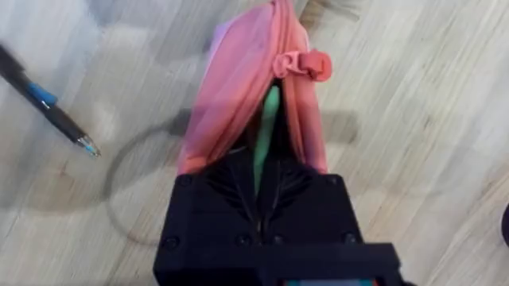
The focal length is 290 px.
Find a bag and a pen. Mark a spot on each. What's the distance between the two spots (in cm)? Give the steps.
Bag: at (260, 52), depth ≈ 18.5 cm
Pen: at (41, 98), depth ≈ 24.2 cm
Offset in the image plane ≈ 18.3 cm
Depth offset = 24.2 - 18.5 = 5.7 cm
Total distance = sqrt(offset in the image plane^2 + depth offset^2) = sqrt(18.3^2 + 5.7^2) = 19.2 cm
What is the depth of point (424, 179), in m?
0.269
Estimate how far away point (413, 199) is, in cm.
27.1
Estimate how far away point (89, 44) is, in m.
0.243
